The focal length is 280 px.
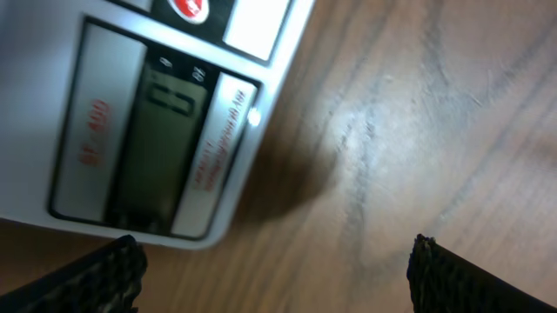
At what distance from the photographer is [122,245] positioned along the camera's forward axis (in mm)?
87

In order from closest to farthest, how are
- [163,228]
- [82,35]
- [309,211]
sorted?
[82,35] → [163,228] → [309,211]

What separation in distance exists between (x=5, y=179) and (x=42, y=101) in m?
0.029

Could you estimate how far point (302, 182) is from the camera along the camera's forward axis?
5.14 inches

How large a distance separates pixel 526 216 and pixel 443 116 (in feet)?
0.282

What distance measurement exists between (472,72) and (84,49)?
0.150m

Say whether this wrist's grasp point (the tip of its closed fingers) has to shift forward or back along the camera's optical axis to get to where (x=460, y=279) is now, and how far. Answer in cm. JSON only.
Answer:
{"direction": "back", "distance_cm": 2.2}

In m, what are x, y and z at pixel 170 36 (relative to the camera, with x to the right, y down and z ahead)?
(-0.034, -0.037, 0.087)

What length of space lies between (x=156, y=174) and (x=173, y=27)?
0.049 metres

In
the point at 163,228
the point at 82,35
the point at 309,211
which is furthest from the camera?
the point at 309,211

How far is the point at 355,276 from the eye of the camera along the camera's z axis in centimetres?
15.2

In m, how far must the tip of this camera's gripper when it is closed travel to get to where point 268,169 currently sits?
0.042

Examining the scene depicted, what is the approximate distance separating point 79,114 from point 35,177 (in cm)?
2.7

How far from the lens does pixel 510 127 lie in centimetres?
13.8

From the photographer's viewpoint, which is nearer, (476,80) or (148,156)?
(148,156)

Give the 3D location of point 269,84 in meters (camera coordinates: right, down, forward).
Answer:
(-0.004, -0.026, 0.100)

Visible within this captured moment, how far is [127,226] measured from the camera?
10.4 centimetres

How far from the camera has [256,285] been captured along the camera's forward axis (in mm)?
145

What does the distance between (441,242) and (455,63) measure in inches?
3.68

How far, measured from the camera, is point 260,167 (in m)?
0.125

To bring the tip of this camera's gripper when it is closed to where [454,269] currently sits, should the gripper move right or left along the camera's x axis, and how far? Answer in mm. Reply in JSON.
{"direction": "right", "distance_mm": 48}

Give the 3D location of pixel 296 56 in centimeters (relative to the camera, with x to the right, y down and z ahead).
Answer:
(0.6, -4.1, 11.3)

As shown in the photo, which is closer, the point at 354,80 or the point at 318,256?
the point at 354,80

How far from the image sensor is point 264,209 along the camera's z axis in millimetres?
132

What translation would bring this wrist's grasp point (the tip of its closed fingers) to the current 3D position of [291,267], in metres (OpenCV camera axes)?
(0.007, 0.023, 0.049)

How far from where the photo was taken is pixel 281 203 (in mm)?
132

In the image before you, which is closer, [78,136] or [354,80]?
[78,136]
